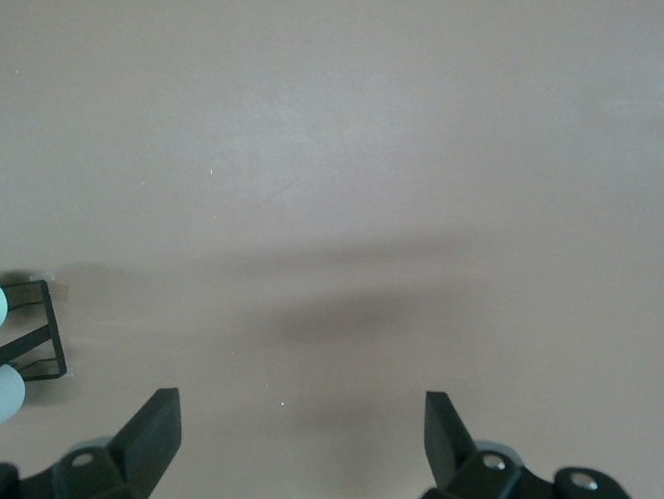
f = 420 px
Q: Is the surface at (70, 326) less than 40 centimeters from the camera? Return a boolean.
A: false
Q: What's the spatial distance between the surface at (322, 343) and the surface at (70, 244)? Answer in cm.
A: 35.1 centimeters
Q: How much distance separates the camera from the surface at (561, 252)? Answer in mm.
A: 560 millimeters
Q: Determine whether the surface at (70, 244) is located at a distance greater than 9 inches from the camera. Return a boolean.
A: true
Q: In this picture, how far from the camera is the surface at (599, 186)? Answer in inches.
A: 21.6 inches
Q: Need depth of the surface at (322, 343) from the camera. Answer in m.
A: 0.566 meters
